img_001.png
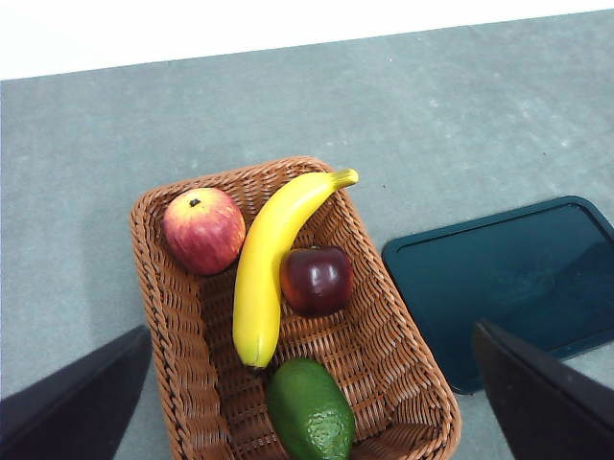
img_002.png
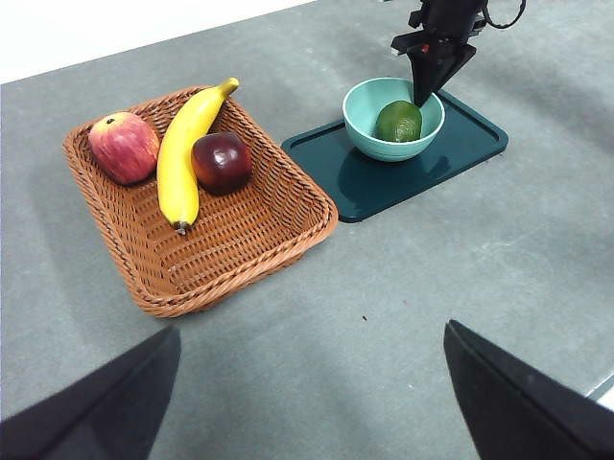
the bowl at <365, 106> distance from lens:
55.5 centimeters
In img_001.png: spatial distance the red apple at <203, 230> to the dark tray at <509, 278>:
31.0 centimeters
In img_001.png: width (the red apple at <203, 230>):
6.8 centimeters
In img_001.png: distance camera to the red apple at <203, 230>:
36.8 centimeters
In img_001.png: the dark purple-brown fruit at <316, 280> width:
6.2 centimeters
